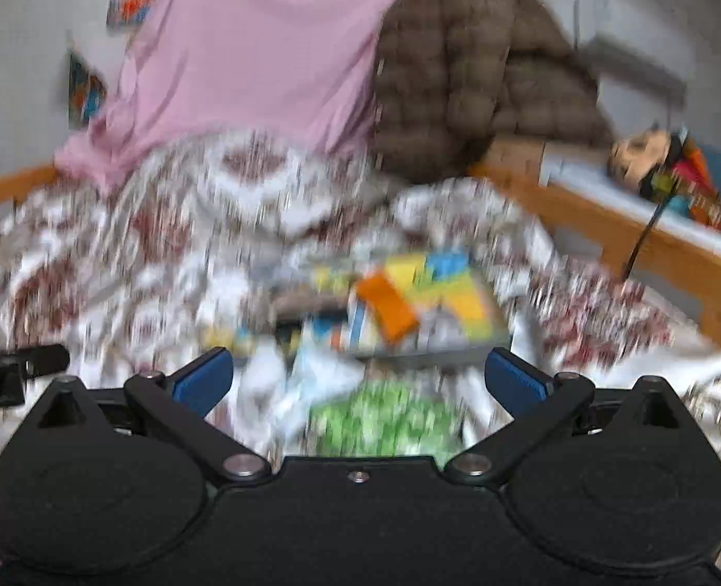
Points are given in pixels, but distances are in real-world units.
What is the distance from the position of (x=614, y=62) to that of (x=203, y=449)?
1.905 metres

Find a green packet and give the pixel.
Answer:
[383, 422]

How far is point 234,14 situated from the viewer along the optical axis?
0.993 metres

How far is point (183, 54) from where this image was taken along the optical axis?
99.8 centimetres

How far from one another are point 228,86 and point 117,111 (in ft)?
1.214

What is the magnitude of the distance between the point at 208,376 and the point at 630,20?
7.709 feet

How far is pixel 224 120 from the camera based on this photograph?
109.7cm

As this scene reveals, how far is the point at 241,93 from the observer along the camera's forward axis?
1.086 m

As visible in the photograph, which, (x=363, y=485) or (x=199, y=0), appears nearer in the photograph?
(x=363, y=485)

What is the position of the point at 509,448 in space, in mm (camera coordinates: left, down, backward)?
(-27, 29, -63)

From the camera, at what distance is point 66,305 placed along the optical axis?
0.514 metres

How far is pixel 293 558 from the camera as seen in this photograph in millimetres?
42

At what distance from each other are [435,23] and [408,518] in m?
0.955

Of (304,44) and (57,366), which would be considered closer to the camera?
(57,366)

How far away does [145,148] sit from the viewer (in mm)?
971

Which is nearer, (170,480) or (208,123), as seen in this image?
(170,480)

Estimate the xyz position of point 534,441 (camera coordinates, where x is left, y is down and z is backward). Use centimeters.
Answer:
(-3.3, 2.8, -6.4)

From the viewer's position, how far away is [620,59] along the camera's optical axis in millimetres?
1197
